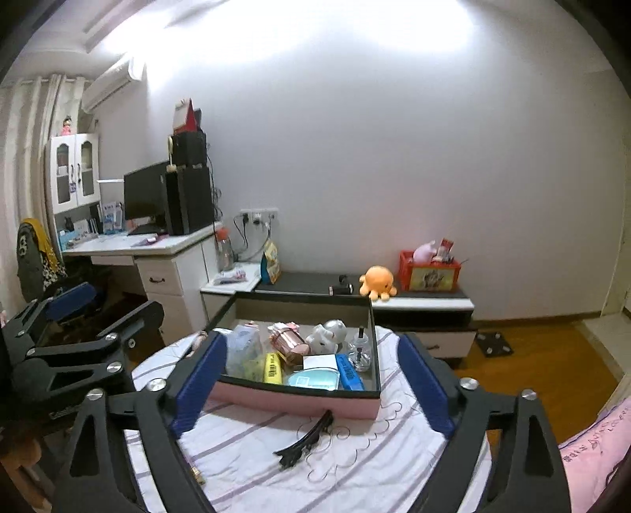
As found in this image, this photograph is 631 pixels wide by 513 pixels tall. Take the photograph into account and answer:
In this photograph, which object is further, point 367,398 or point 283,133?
point 283,133

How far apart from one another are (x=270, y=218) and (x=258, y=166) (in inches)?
12.78

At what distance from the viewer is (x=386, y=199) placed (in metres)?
1.265

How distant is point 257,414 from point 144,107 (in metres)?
2.108

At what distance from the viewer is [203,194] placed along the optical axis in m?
1.268

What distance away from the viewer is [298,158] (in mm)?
1253

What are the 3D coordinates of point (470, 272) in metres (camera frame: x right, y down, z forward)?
(1.030, 0.012, 1.329)

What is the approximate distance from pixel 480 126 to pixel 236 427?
1.694 m

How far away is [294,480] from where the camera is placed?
188 millimetres

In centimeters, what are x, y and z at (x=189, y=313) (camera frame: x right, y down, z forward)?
(-62.7, 22.3, 114.3)

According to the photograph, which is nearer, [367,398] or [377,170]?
[367,398]

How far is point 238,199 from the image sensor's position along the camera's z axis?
139.6cm

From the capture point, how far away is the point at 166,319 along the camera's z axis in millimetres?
1167

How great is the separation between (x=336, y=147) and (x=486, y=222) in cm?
101.5

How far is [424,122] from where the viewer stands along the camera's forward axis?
3.471ft

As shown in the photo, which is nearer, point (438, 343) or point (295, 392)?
point (295, 392)

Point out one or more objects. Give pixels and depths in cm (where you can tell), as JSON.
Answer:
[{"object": "teal case", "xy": [314, 380], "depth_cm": 29.2}, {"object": "black hair clip", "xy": [306, 440], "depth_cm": 22.5}, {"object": "pink box", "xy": [294, 403], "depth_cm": 26.7}, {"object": "small glass bottle", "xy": [360, 351]}]

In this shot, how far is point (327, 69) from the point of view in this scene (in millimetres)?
1023
